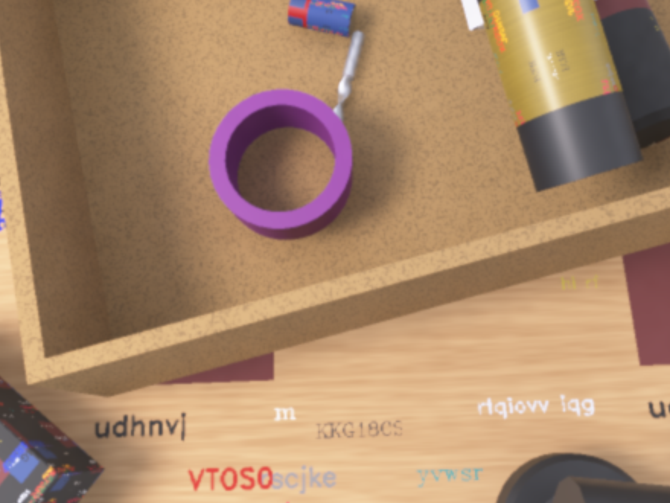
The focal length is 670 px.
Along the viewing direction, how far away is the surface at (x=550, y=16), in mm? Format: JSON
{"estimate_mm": 364}
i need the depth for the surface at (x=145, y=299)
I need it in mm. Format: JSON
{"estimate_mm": 493}
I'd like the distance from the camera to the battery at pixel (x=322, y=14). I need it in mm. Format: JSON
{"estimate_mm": 523}
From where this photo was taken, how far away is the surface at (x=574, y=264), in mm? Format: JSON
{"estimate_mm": 471}
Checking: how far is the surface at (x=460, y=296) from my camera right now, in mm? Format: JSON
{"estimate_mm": 470}
